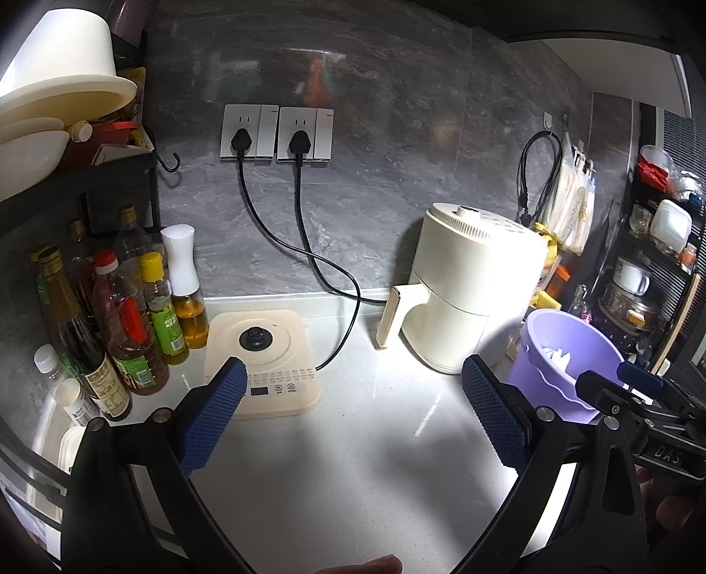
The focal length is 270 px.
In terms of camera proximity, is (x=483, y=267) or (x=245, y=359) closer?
(x=483, y=267)

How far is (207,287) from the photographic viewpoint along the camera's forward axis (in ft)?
1.487

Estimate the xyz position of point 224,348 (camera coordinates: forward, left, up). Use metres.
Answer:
(0.393, 0.204, -0.104)

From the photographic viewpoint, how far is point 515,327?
409 mm

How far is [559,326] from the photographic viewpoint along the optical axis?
0.345m

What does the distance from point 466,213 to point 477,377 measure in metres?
0.336

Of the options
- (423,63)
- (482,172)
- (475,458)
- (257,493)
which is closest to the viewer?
(257,493)

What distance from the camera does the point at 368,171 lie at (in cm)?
44.3

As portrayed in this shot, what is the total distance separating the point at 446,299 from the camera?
390 mm

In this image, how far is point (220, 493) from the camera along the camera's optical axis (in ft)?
0.700

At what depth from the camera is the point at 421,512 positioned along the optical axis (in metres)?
0.224

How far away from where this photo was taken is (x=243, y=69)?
0.292 m

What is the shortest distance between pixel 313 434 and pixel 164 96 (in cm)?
54.4

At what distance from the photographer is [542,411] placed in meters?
0.065

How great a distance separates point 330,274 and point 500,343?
340mm

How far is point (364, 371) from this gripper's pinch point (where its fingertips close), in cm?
32.0

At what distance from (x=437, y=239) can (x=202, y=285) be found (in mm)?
416

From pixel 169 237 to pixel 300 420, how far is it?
31.3 centimetres

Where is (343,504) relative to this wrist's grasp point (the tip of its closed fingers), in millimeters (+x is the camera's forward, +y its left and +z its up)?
(102, 10, -215)

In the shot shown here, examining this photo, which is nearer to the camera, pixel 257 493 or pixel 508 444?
pixel 508 444

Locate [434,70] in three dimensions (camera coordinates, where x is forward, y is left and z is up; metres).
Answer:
(0.371, -0.153, 0.395)

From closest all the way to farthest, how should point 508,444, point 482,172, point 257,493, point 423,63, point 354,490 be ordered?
point 508,444, point 257,493, point 354,490, point 423,63, point 482,172

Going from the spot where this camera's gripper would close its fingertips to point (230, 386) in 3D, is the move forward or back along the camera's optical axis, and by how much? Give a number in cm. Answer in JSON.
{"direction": "back", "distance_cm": 3.9}

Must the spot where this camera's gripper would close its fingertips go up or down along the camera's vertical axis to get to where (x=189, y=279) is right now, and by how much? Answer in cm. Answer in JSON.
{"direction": "up", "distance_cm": 4.1}

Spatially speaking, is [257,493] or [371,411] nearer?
[257,493]

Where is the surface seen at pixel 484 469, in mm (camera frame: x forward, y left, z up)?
(273, -179, -252)

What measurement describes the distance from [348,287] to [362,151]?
0.869 ft
